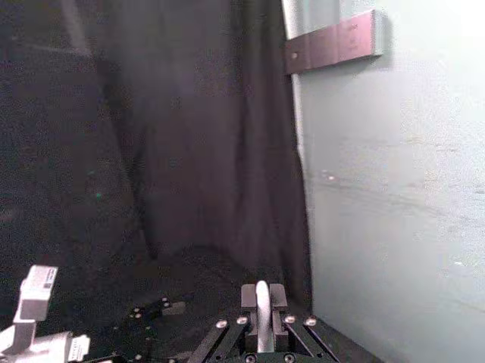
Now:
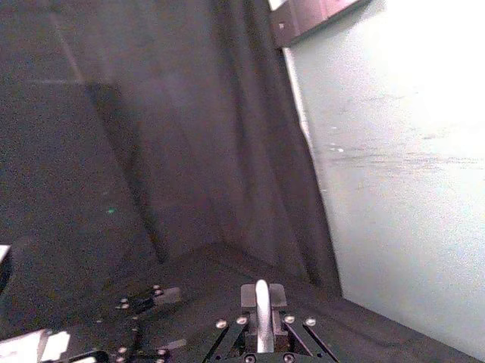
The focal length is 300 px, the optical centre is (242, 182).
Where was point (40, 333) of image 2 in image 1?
[65, 335]
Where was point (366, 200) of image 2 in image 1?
[347, 226]
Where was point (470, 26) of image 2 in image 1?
[459, 102]
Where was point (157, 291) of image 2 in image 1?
[165, 304]
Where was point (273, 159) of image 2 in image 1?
[269, 175]
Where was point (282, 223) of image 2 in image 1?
[268, 234]
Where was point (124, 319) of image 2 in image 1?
[137, 328]
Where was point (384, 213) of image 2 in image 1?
[361, 241]
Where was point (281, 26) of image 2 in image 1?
[294, 55]
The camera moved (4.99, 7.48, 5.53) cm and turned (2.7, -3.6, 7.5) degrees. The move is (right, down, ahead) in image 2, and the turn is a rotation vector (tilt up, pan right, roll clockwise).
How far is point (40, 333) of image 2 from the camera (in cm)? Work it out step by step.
Same point in image 1: (65, 335)
Lens distortion: small
With the camera's turn undone = (65, 335) rotated by (-2.7, 3.6, -7.5) degrees = (107, 369)
Disparity in x = 107 - 40 = 67 px
Pixels from centre = 107 - 242 = -135 px
Depth = (focal length * move right - pixels from centre * move ahead) / disparity = (300 * 4.99 - (-135) * 5.53) / 67 = (1497 - (-746.55)) / 67 = 2243.55 / 67 = 33.5 cm
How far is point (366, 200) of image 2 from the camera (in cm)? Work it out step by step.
Same point in image 1: (347, 226)
Lens distortion: small
With the camera's turn undone = (347, 226) rotated by (-2.7, 3.6, -7.5) degrees = (375, 226)
Disparity in y = 226 - 200 = 26 px
Pixels from centre = 226 - 182 = 44 px
Depth = (focal length * move down - pixels from centre * move ahead) / disparity = (300 * 7.48 - 44 * 5.53) / 26 = (2244 - 243.32) / 26 = 2000.68 / 26 = 76.9 cm
